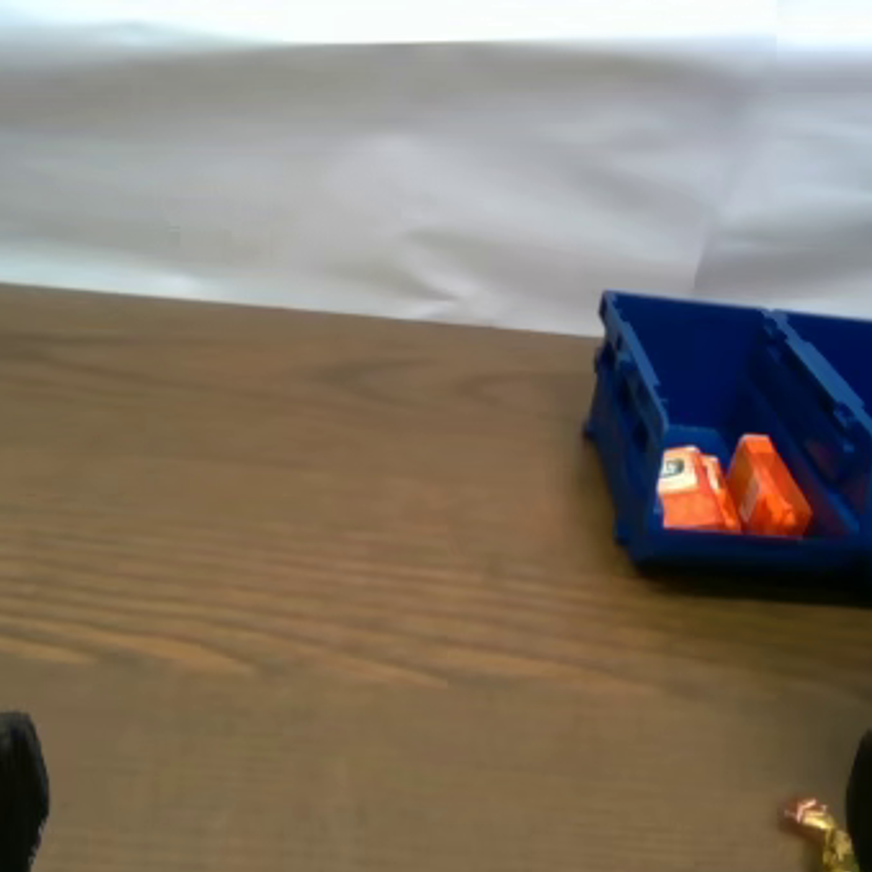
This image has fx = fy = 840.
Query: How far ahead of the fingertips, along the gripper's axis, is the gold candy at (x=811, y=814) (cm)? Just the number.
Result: 13.8
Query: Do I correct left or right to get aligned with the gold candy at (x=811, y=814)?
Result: right
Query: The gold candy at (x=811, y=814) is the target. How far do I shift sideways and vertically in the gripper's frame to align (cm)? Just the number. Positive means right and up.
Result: [12.2, -15.9]
